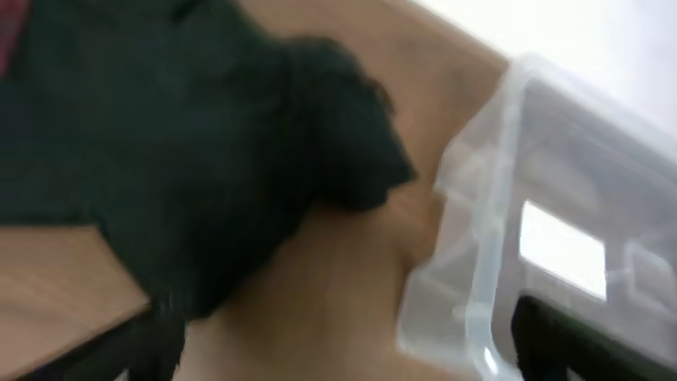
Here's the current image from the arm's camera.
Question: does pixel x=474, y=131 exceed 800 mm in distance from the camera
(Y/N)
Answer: N.

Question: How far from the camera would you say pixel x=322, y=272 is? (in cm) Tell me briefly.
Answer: Pixel x=322, y=272 lies at roughly 30.4 cm from the camera.

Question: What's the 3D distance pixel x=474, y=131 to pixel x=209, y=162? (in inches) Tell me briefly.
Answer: The actual distance between pixel x=474, y=131 and pixel x=209, y=162 is close to 10.3 in.

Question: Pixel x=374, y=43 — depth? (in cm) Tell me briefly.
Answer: Pixel x=374, y=43 appears at a camera distance of 44.7 cm.

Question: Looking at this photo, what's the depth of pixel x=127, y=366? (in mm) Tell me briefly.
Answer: Pixel x=127, y=366 lies at roughly 73 mm from the camera.

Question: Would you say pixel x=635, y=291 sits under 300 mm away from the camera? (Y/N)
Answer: N.

